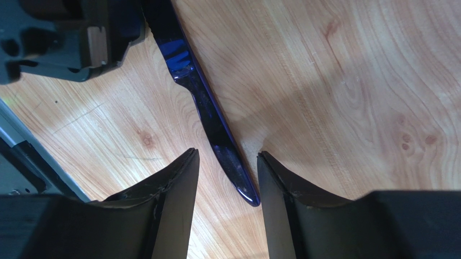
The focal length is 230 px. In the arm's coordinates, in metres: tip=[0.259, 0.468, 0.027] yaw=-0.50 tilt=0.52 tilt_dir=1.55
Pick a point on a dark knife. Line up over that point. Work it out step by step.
Dark knife: pixel (183, 65)
Going straight down, the gripper lands at: (229, 149)
Gap right in the picture: about -0.028 m
Gap up in the picture: about 0.055 m
Picture right, in the arm's axes = (cos(yaw), sin(yaw)) = (cos(-0.50), sin(-0.50)) = (0.878, -0.479)
Picture up, in the arm's axes = (-sin(yaw), cos(yaw)) = (0.479, 0.878)
Move = gap right * picture right + gap up * picture up = -0.028 * (0.878, -0.479) + 0.055 * (0.479, 0.878) = (0.002, 0.062) m
New position = tip + move = (0.259, 0.468) + (0.002, 0.062) = (0.261, 0.530) m
Distance to move = sqrt(0.002^2 + 0.062^2) = 0.062 m
Already lined up (within 0.02 m)? 0.062 >= 0.02, so no
